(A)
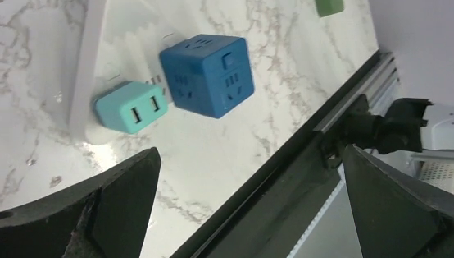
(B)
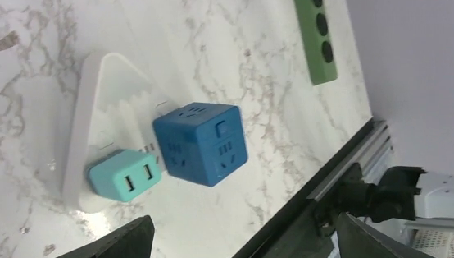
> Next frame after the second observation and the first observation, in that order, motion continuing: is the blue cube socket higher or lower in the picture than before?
Higher.
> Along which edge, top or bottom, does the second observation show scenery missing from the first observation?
Top.
